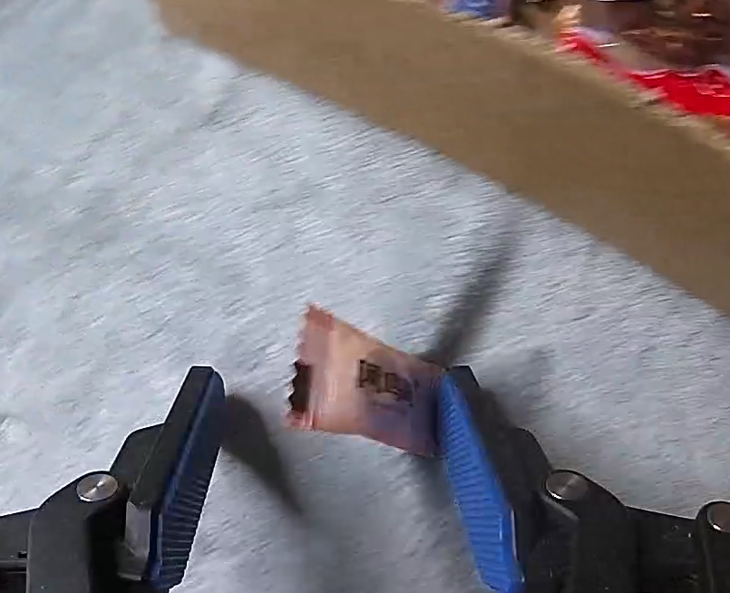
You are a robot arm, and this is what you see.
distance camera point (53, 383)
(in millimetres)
131 millimeters
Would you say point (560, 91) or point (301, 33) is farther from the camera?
Point (301, 33)
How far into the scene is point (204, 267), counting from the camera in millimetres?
142 millimeters
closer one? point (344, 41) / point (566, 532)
Point (566, 532)
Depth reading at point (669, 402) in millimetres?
126 millimeters
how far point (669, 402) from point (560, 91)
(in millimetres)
84 millimeters
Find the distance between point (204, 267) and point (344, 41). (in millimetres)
68 millimeters
